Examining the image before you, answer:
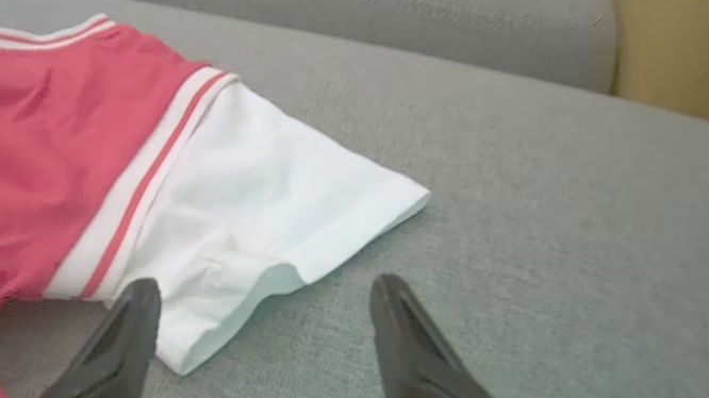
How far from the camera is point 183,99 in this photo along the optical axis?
235 millimetres

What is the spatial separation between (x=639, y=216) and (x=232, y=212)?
6.82 inches

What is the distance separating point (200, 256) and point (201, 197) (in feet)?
0.11

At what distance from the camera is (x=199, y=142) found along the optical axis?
219 millimetres

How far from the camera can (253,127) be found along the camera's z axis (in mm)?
237

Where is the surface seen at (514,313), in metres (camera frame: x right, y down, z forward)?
(0.055, 0.041, 0.193)

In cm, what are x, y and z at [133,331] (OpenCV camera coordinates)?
(-3.9, 2.3, 8.6)

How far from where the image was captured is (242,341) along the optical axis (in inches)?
6.46

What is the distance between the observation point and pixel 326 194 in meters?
0.21

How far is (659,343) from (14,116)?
0.27 meters

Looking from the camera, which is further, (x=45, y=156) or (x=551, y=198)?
(x=551, y=198)

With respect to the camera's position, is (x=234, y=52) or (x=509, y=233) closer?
(x=509, y=233)

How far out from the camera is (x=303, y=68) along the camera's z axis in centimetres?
30.1

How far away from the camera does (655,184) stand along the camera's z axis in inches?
10.62

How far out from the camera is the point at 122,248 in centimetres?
17.0

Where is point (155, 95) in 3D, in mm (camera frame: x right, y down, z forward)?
(-91, -48, 235)

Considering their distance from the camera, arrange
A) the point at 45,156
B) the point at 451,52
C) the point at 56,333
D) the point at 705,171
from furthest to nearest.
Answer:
the point at 451,52 → the point at 705,171 → the point at 45,156 → the point at 56,333

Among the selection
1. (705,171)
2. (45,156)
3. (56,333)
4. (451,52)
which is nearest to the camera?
(56,333)

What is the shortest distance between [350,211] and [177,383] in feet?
0.31

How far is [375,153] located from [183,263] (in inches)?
4.24

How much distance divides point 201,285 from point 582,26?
0.46 metres

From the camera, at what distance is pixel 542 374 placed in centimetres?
17.8

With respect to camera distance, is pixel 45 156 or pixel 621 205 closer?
pixel 45 156
